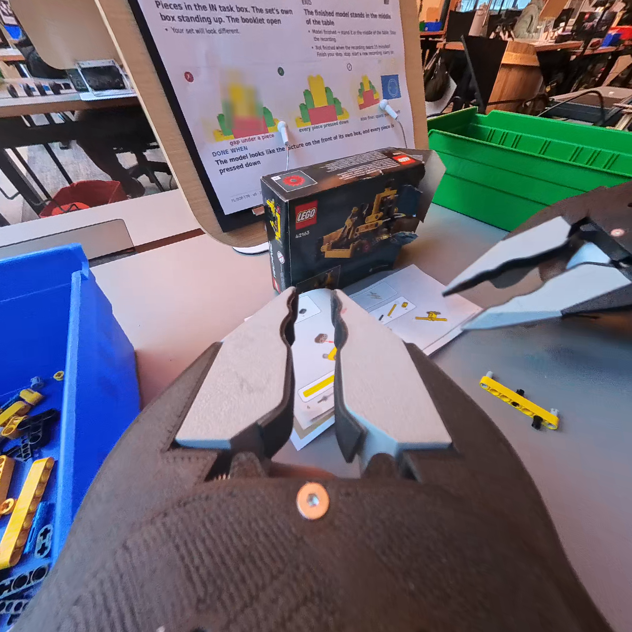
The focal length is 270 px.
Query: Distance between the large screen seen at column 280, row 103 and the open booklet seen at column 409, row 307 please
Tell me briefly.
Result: Just about 23.7 centimetres.
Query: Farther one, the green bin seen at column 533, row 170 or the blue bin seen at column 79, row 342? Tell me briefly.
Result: Farther: the green bin
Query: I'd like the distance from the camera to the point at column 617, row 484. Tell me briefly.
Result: Roughly 17.6 centimetres from the viewpoint.
